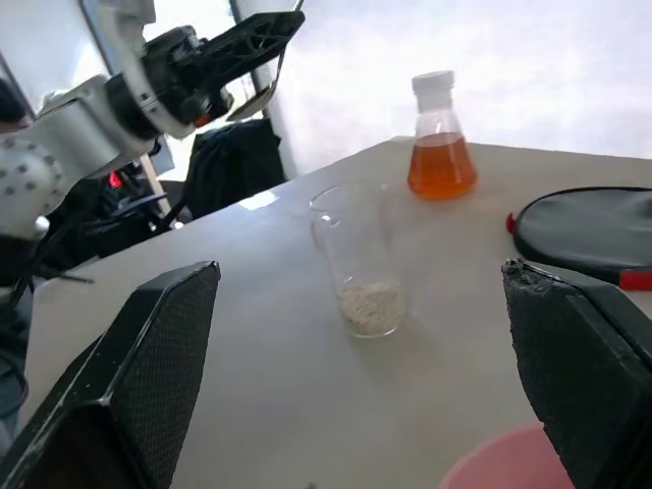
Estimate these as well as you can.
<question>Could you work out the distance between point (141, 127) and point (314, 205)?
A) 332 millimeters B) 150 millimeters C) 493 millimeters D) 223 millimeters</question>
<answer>B</answer>
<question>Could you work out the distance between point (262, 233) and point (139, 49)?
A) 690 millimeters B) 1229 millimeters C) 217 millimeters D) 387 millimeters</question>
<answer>D</answer>
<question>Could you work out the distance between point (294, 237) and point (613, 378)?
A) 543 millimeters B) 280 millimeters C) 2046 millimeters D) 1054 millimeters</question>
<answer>A</answer>
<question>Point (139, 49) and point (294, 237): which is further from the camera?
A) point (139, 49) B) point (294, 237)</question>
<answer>B</answer>
